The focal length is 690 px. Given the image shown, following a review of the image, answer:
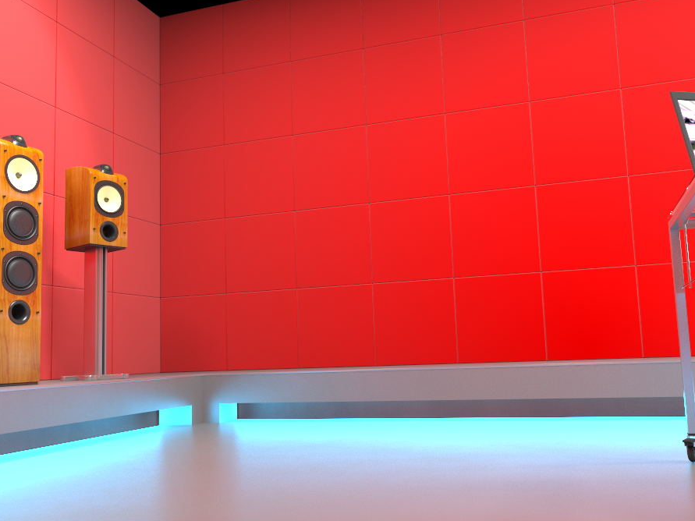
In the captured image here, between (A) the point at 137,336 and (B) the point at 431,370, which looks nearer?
(B) the point at 431,370

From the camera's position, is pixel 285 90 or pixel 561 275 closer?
pixel 561 275

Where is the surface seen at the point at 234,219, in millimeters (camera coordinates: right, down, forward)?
(-745, -270, 4580)

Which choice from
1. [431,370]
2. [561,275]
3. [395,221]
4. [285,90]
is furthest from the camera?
[285,90]

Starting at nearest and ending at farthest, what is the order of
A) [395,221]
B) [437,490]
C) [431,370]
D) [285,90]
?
[437,490] < [431,370] < [395,221] < [285,90]

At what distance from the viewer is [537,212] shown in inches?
155

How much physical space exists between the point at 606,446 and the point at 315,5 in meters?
3.43

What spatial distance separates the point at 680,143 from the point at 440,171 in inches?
52.1

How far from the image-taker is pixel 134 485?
1854 millimetres

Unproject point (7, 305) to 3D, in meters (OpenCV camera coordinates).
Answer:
(-1.36, 0.18, 2.80)

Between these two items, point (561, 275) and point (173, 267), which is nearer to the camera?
point (561, 275)

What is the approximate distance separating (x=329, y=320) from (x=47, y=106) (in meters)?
2.01

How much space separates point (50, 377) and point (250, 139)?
6.33ft

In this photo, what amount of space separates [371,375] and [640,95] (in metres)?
2.17

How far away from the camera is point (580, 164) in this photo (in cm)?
389

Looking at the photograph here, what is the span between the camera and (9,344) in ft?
9.15

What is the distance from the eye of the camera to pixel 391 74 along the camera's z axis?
433cm

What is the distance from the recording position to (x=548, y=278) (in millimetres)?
3875

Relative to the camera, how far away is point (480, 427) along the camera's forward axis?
2894 millimetres

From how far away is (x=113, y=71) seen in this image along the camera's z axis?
4.41m

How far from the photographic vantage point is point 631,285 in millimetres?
3730

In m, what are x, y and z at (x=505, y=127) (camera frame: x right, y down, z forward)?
(0.93, -0.78, 4.06)

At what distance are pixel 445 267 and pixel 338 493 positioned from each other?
2559 mm
